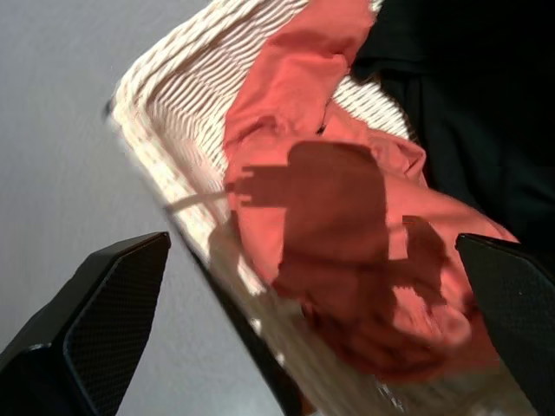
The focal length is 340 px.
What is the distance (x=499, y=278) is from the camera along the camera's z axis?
83 millimetres

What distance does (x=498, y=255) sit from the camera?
0.084 meters

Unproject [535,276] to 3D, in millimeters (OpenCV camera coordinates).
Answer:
(55, 14, 71)

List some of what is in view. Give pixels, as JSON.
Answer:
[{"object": "orange-red garment", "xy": [337, 217]}]

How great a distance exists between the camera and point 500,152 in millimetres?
206

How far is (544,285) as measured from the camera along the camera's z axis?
0.069 m

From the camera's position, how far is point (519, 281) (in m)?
0.076

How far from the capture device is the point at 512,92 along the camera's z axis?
210mm

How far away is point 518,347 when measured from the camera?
78 millimetres

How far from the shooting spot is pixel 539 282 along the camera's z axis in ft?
0.230

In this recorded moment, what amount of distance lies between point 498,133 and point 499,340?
167 mm

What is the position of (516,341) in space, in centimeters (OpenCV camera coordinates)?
(5.7, 3.1, 7.9)
